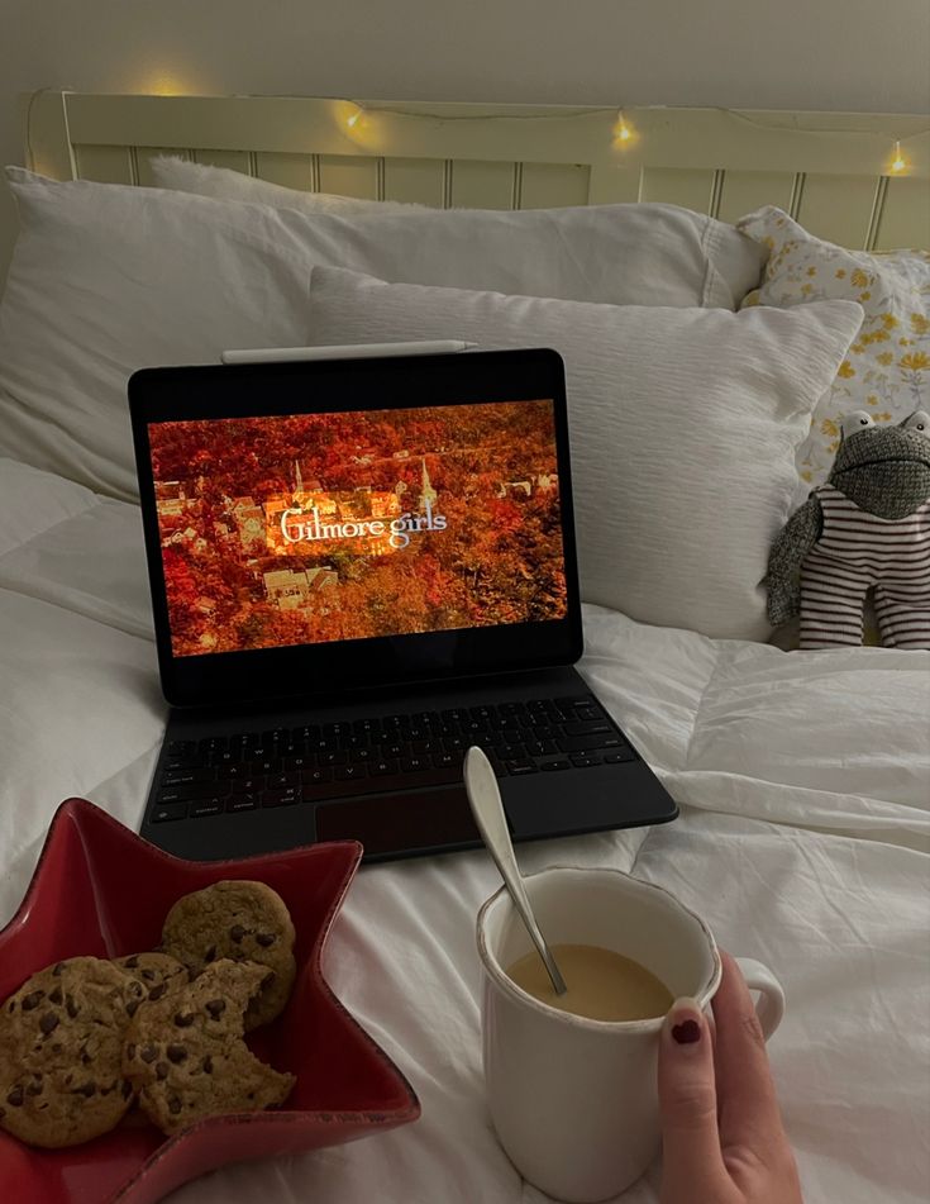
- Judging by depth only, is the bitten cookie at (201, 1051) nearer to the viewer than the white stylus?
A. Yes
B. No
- A
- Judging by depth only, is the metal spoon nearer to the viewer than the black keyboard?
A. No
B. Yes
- B
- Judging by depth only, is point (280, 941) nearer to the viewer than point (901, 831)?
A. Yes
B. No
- A
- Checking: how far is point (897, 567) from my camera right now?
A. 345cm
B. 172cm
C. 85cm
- C
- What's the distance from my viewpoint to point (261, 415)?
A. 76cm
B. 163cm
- A
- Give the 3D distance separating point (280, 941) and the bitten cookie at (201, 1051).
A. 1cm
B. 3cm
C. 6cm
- C
